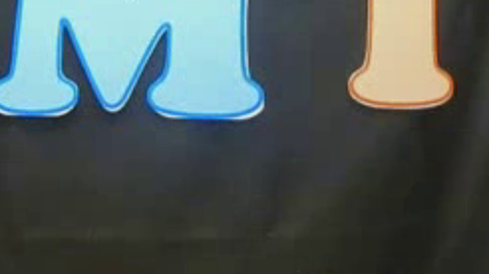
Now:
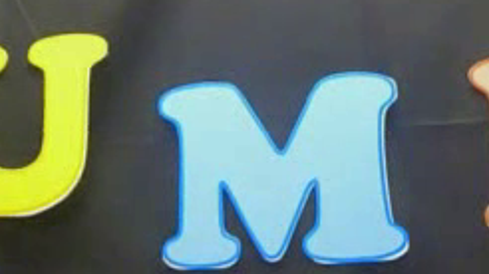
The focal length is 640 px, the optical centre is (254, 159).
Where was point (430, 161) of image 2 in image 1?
[295, 19]
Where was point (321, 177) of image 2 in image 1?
[174, 22]
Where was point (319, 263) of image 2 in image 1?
[163, 116]
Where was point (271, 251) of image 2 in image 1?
[111, 99]
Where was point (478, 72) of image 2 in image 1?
out of view
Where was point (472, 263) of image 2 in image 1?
[330, 132]
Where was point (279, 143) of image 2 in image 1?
out of view
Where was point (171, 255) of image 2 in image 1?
[0, 98]
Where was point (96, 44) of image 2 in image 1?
out of view
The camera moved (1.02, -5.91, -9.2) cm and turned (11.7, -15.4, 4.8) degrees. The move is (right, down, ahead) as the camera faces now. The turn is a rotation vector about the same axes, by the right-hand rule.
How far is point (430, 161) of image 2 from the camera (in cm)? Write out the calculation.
Same point in image 1: (295, 19)
Lens distortion: too large to triangulate
Depth ≈ 96.6 cm
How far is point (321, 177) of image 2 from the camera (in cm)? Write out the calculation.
Same point in image 1: (174, 22)
Lens distortion: too large to triangulate
Depth ≈ 96.6 cm
